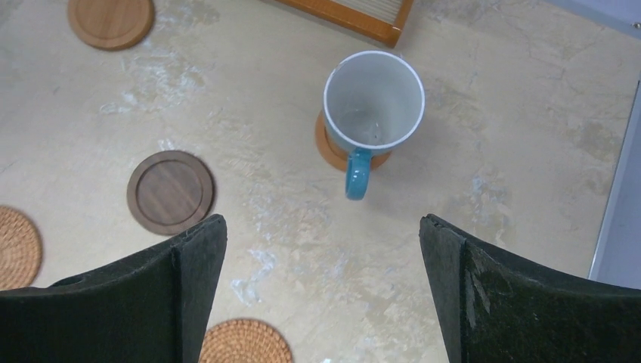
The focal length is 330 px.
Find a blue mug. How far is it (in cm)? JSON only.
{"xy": [375, 92], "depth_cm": 30.6}
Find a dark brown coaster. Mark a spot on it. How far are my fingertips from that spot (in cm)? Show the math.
Where the fingertips would meet: at (323, 220), depth ≈ 15.0 cm
Dark brown coaster: at (170, 188), depth ≈ 34.4 cm
Ahead = object depth - fingertip depth = 34.4 - 15.0 = 19.4 cm
Right of the fingertips ≈ -16.3 cm
Down from the fingertips ≈ -1.4 cm
Distance = sqrt(ahead^2 + right^2 + down^2) = sqrt(19.4^2 + (-16.3)^2 + (-1.4)^2) = 25.4 cm
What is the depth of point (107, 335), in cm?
6.8
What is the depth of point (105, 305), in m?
0.068
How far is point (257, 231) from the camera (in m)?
0.349
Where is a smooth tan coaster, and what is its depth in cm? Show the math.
Pixel: (109, 23)
Edge pixels: (70, 25), (151, 25)
Span in the image = 151 - 70 = 81 px
Actual span ≈ 8.7 cm
Distance from the camera = focal length * actual span / span in the image = 330 * 8.7 / 81 = 35.4 cm
